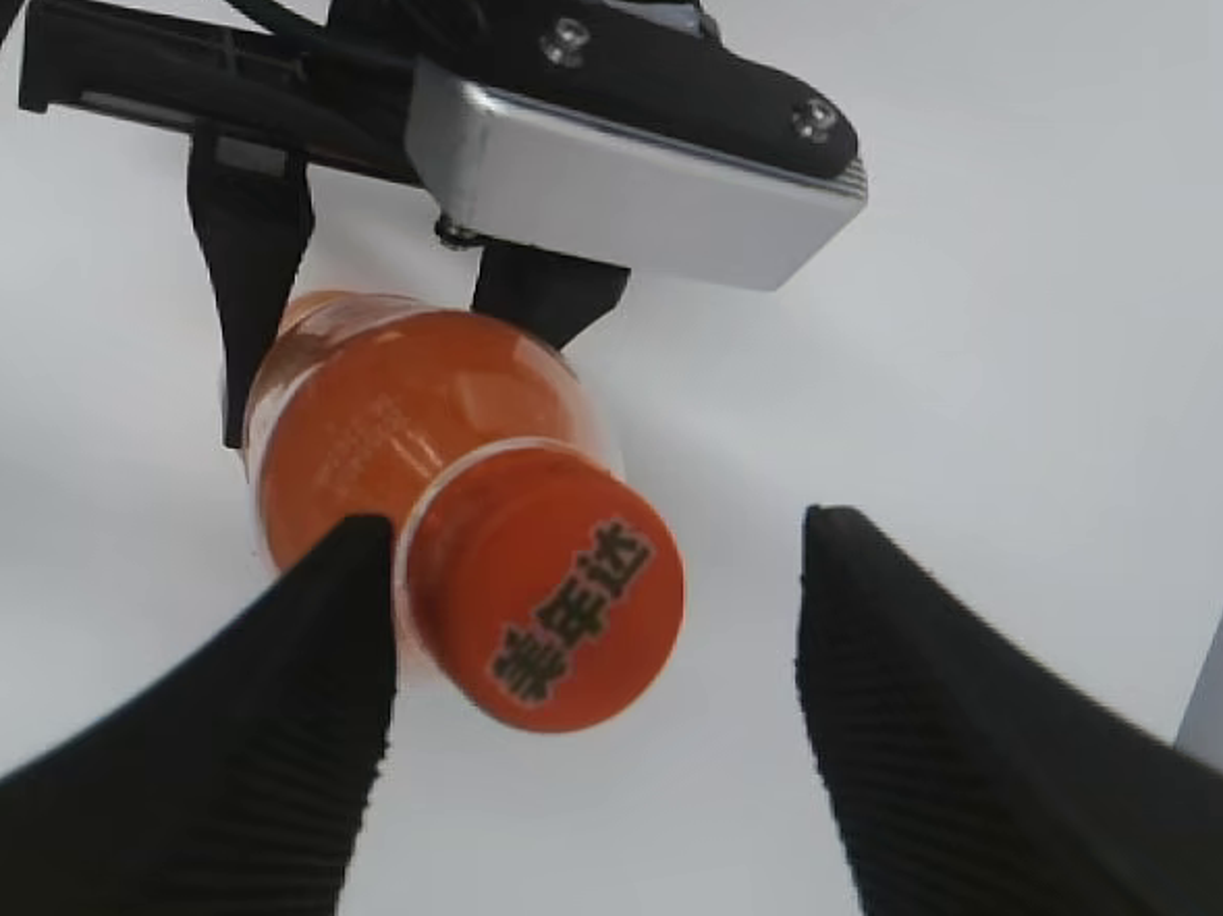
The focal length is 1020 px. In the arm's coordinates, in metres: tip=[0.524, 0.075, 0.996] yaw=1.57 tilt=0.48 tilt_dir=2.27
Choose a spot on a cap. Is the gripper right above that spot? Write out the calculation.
Cap: at (553, 584)
Going straight down, the gripper lands at: (605, 592)
Gap right in the picture ≈ -0.010 m
Gap up in the picture ≈ 0.005 m
Picture right, in the arm's axes = (cos(yaw), sin(yaw)) = (cos(1.57), sin(1.57)) = (0.001, 1.000)
Picture up, in the arm's axes = (-sin(yaw), cos(yaw)) = (-1.000, 0.001)
Move = gap right × picture right + gap up × picture up = -0.010 × (0.001, 1.000) + 0.005 × (-1.000, 0.001) = (-0.005, -0.010) m
Target = tip + move = (0.524, 0.075) + (-0.005, -0.010) = (0.519, 0.065) m
Length of the move = √((-0.005)² + (-0.010)²) = 0.011 m
Lined up (within 0.02 m)? 0.011 < 0.02, so yes
